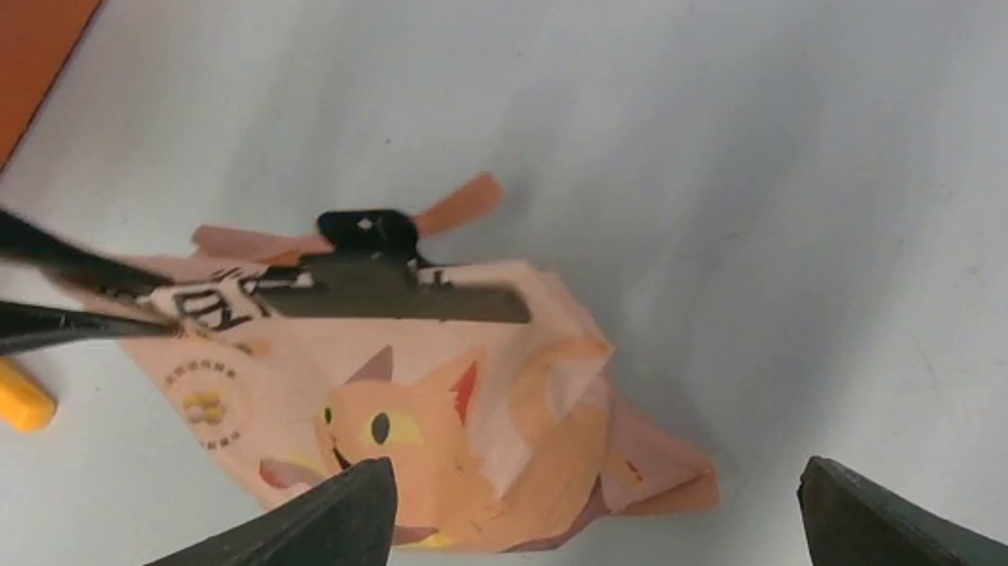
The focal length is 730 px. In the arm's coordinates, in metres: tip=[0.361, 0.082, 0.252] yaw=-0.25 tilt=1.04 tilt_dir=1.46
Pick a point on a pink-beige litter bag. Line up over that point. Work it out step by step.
Pink-beige litter bag: pixel (502, 424)
Going straight down, the gripper lands at: (709, 483)
Offset right in the picture: about -0.064 m
Offset up in the picture: about 0.021 m
Picture right, in the arm's axes = (cos(yaw), sin(yaw)) = (cos(-0.25), sin(-0.25)) = (0.969, -0.247)
Picture up, in the arm's axes = (-sin(yaw), cos(yaw)) = (0.247, 0.969)
Move = offset right * picture right + offset up * picture up = -0.064 * (0.969, -0.247) + 0.021 * (0.247, 0.969) = (-0.057, 0.036) m
Target = tip + move = (0.361, 0.082) + (-0.057, 0.036) = (0.304, 0.118) m
Distance to move = sqrt((-0.057)^2 + 0.036^2) = 0.067 m
Lined up to begin with (within 0.02 m)? 0.067 >= 0.02, so no
